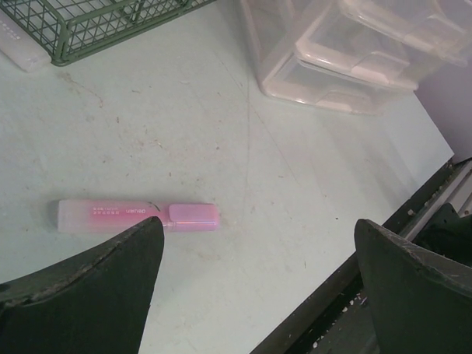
If the gripper were to line up with the pink highlighter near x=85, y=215, would it shift left or right?
[1] right
[2] left
[2]
Robot, how far forward along the gripper's axis is the pink highlighter from your fingertips?
[1] 5 cm
[2] 7 cm
[3] 3 cm
[4] 11 cm
[1]
